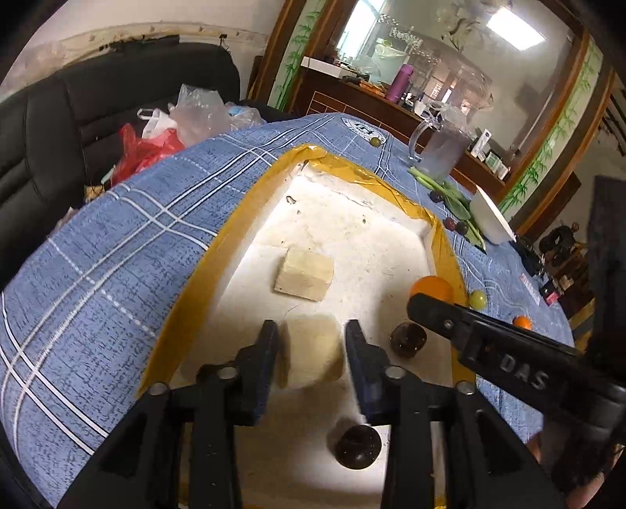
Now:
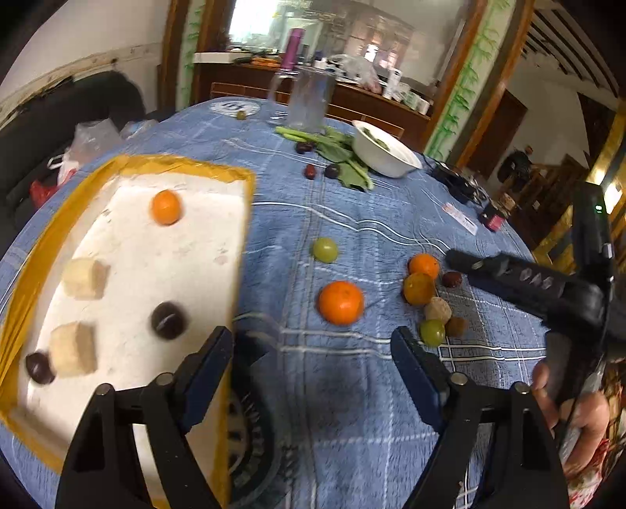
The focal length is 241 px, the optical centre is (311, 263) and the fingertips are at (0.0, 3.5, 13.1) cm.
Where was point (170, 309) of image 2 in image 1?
[420, 332]
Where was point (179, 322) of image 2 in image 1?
[421, 345]
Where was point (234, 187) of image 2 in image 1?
[416, 224]
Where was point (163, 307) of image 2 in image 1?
[413, 328]
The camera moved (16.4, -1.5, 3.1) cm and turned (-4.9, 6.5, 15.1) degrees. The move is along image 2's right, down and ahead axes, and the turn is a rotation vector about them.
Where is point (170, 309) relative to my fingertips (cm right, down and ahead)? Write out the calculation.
Same point in image 1: (420, 332)
Lens distortion: too large to triangulate
Depth ~ 14.0 cm
Right of the camera ~ -9.5 cm
Down from the camera ~ 3.1 cm
Offset = (right, down, depth) - fingertips = (-9.5, 3.1, 14.0) - (0.0, 3.5, 13.1) = (-9.5, -0.4, 0.9) cm
Between the fingers? no
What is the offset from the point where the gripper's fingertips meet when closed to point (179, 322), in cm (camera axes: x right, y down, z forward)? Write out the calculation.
Same point in image 1: (421, 345)
Lens distortion: too large to triangulate
Depth ~ 14.2 cm
Right of the camera ~ -8.9 cm
Down from the camera ~ 4.0 cm
Offset = (right, down, depth) - fingertips = (-8.9, 4.0, 14.2) - (0.0, 3.5, 13.1) = (-8.9, 0.5, 1.1) cm
Between the fingers? no
